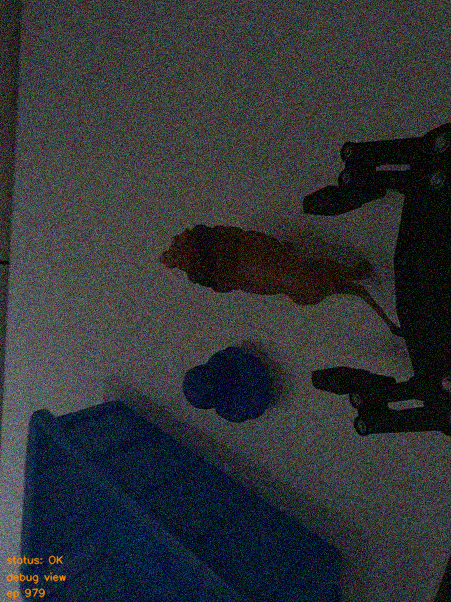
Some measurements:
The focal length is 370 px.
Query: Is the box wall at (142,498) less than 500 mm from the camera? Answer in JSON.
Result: {"answer": true}
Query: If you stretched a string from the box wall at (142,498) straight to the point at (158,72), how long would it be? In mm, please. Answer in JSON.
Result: {"answer_mm": 297}
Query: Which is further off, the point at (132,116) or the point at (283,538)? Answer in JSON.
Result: {"answer": "point at (132,116)"}
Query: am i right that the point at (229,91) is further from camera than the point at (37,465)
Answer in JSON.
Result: {"answer": false}
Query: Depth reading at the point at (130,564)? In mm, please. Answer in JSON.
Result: {"answer_mm": 336}
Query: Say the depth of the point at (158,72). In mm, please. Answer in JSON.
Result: {"answer_mm": 281}
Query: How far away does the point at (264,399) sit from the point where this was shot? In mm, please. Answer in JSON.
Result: {"answer_mm": 221}
